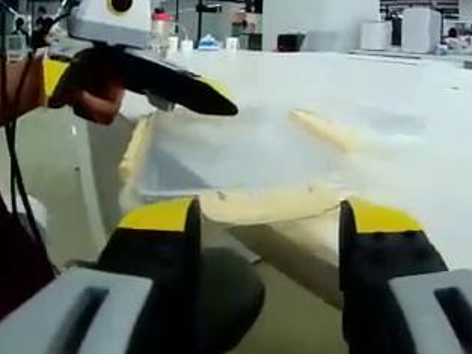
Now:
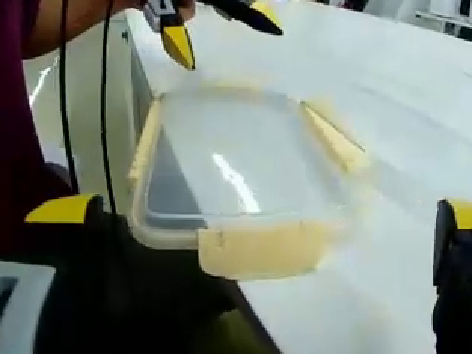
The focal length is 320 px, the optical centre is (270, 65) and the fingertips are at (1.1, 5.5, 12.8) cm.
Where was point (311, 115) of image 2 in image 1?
[300, 115]
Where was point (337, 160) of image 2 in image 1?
[333, 142]
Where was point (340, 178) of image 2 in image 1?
[341, 157]
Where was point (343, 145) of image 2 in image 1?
[336, 130]
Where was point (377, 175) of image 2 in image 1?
[372, 151]
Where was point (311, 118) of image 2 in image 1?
[300, 117]
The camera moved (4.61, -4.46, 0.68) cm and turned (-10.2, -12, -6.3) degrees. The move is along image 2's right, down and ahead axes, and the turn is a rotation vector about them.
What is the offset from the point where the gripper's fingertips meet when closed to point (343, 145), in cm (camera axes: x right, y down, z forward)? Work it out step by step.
In image 1: (336, 130)
Lens distortion: small
Corrected for the turn = (336, 130) rotated by (10.2, 12, 6.3) degrees = (403, 85)
Parallax in x = 403 − 343 = 60 px
Pixels from centre = 403 − 270 = 133 px
Depth = (focal length × move right − pixels from centre × move ahead) / parallax = (320 × 4.61 − 133 × 0.68) / 60 = (1475.2 − 90.44) / 60 = 1384.76 / 60 = 23.1 cm
Right of the camera ≈ 5.5 cm
Down from the camera ≈ 6.1 cm
From the fingertips = (right, down, depth) − fingertips = (5.5, 6.1, 23.1) − (1.1, 5.5, 12.8) = (4.4, 0.6, 10.3) cm
Between the fingers? no
